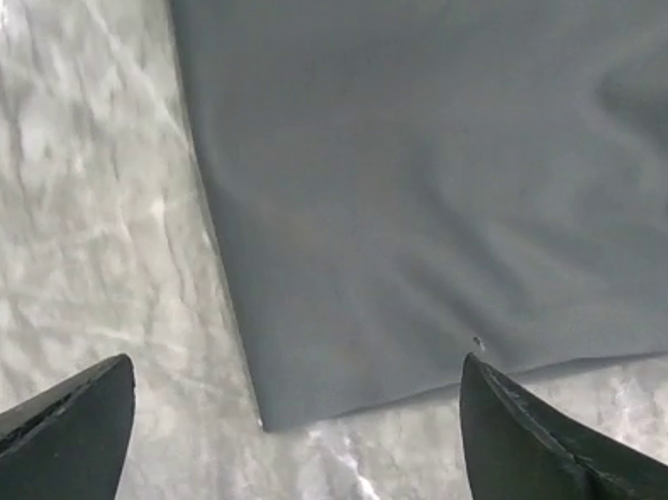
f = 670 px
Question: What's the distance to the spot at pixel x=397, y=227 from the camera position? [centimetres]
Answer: 23.1 cm

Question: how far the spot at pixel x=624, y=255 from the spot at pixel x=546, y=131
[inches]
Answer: 2.2 in

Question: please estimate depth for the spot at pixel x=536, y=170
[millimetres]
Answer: 238 mm

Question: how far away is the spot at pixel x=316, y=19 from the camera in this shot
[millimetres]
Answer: 218 mm

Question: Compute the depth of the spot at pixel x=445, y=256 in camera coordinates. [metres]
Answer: 0.235 m

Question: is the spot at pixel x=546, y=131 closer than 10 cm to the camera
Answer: no

